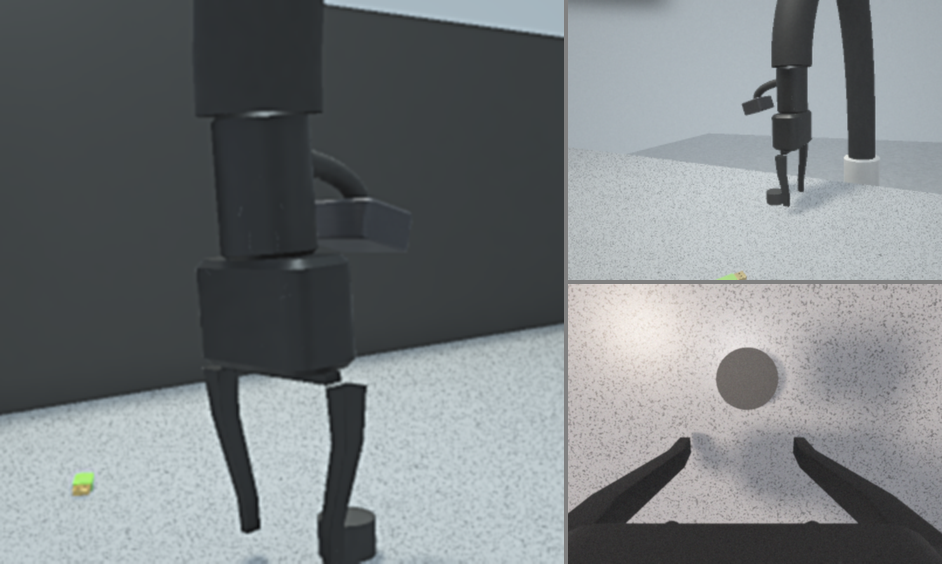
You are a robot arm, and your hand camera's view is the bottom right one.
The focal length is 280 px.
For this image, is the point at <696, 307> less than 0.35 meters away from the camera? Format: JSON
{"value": true}
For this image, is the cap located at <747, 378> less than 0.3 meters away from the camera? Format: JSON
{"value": true}
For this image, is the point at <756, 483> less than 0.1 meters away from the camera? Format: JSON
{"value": false}
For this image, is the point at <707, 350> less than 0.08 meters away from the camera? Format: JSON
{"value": false}
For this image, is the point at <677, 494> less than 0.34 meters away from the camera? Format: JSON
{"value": true}
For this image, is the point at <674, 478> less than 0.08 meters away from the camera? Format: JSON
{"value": false}
